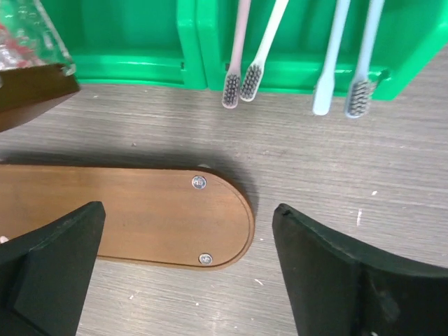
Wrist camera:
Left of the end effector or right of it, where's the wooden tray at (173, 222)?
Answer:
Left
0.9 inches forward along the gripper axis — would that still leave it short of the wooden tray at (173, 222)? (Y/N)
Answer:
Y
